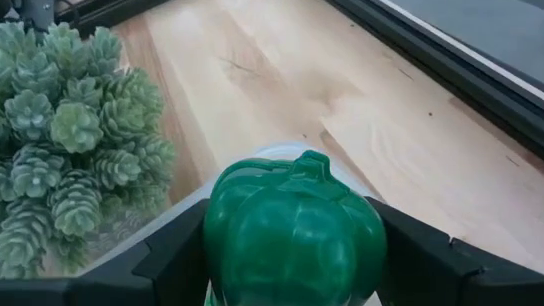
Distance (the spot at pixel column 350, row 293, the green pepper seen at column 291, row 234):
19 millimetres.
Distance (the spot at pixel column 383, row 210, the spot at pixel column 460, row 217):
132 millimetres.
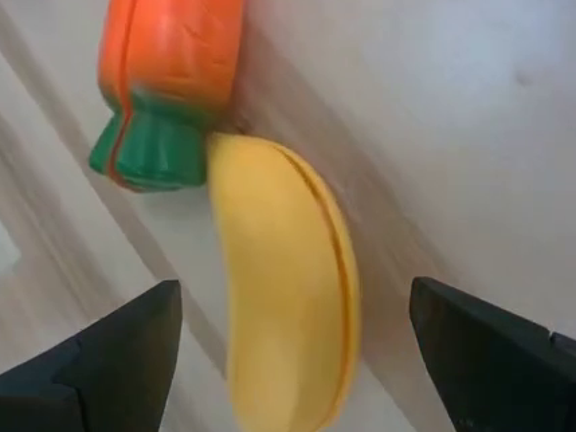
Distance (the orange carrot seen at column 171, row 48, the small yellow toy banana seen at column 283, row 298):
69 millimetres.
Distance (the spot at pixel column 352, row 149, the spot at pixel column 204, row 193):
51 millimetres.
